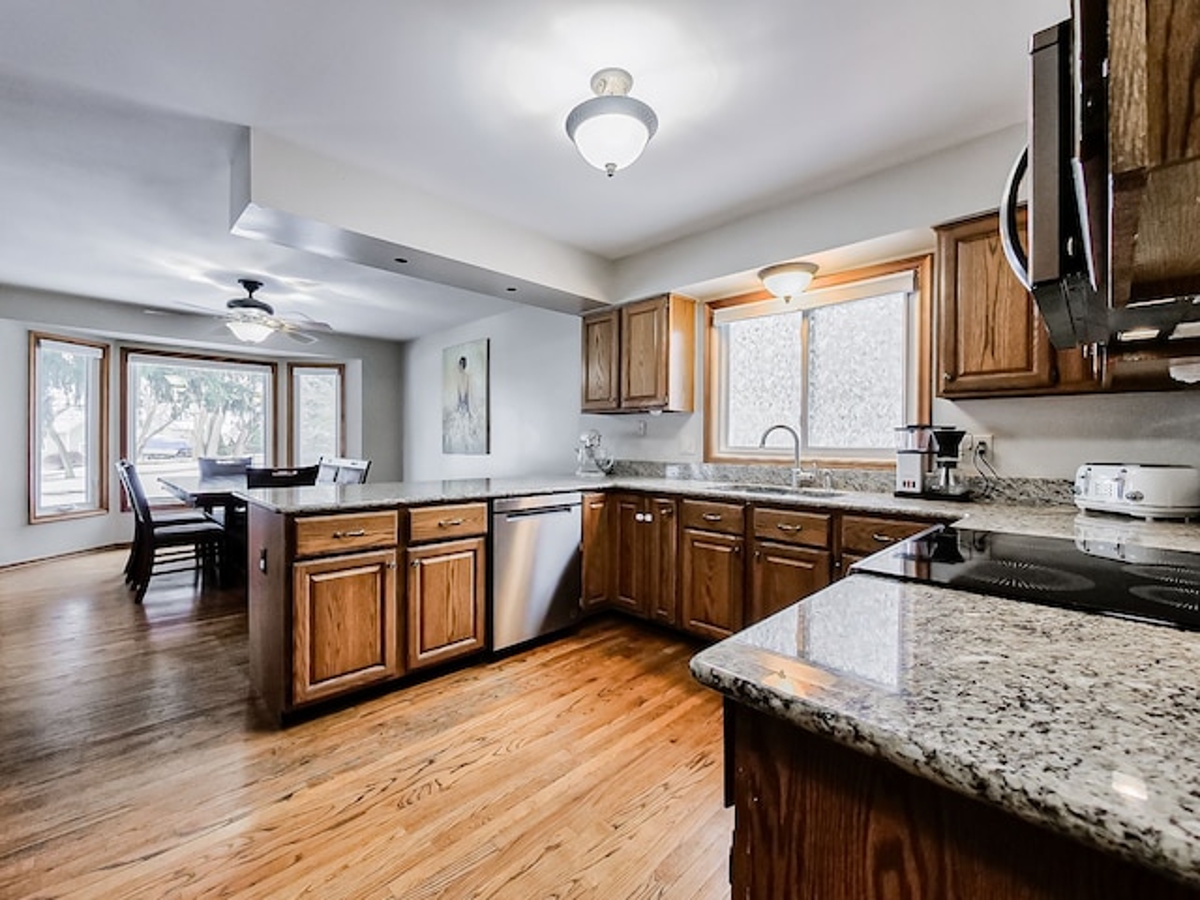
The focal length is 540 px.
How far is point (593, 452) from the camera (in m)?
4.016
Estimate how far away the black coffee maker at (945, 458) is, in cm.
238.0
